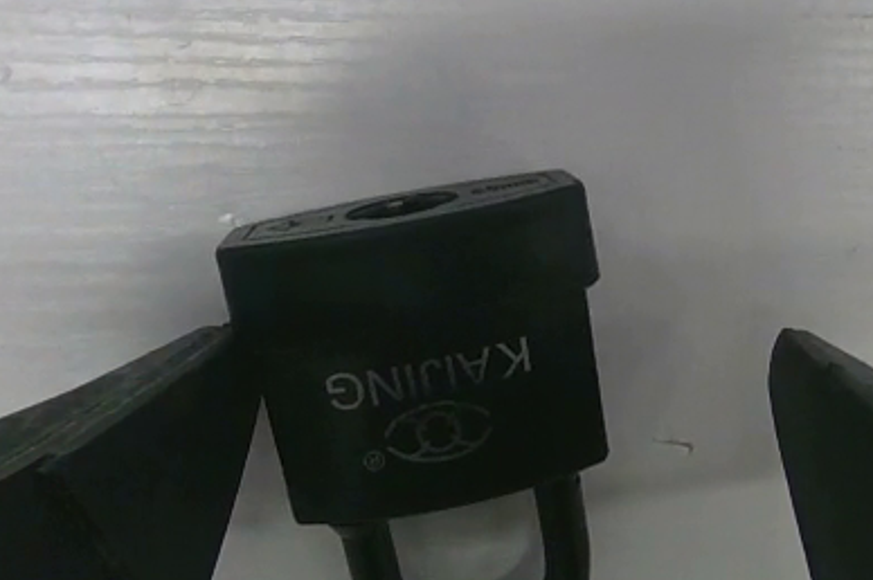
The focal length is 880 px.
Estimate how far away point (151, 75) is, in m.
0.146
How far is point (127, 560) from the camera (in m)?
0.105
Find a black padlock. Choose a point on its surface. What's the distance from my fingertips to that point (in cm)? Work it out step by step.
Where the fingertips would meet: at (511, 340), depth ≈ 15.0 cm
Black padlock: at (410, 324), depth ≈ 13.1 cm
Forward = object depth - fingertip depth = 13.1 - 15.0 = -1.9 cm
Right of the fingertips ≈ -1.4 cm
Down from the fingertips ≈ -0.4 cm
Straight-line distance = √(forward² + right² + down²) = √((-1.9)² + (-1.4)² + (-0.4)²) = 2.4 cm
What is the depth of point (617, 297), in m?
0.164
